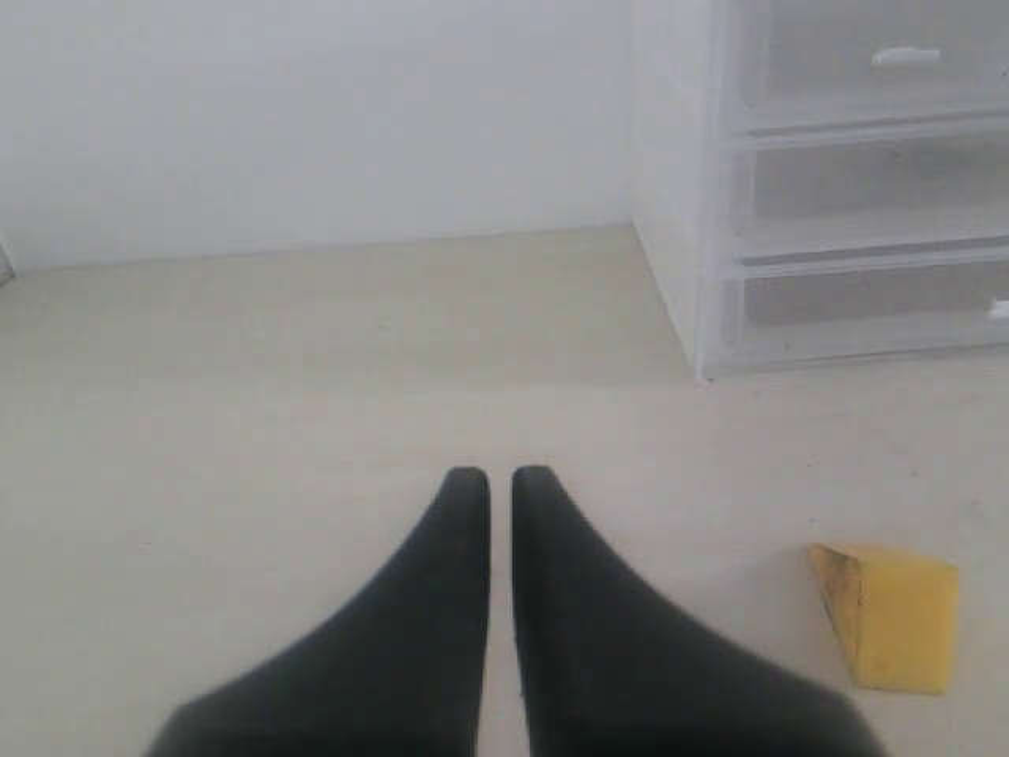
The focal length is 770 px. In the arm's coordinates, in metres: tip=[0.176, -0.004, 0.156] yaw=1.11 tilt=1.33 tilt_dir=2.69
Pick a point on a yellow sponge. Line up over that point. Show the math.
Yellow sponge: pixel (891, 612)
Going straight down, the gripper lands: below the image
Error right in the image ~ 0.132 m
Error up in the image ~ 0.099 m
Image right, in the arm's axes = (cos(yaw), sin(yaw)) = (cos(1.11), sin(1.11)) = (0.445, 0.896)
Image up, in the arm's axes = (-sin(yaw), cos(yaw)) = (-0.896, 0.445)
Move = error right * image right + error up * image up = 0.132 * (0.445, 0.896) + 0.099 * (-0.896, 0.445) = (-0.030, 0.162) m
Goal = tip + move = (0.176, -0.004) + (-0.030, 0.162) = (0.146, 0.158) m
Distance to move = sqrt((-0.030)**2 + 0.162**2) = 0.165 m
Lined up already (within 0.02 m)? 0.165 >= 0.02, so no
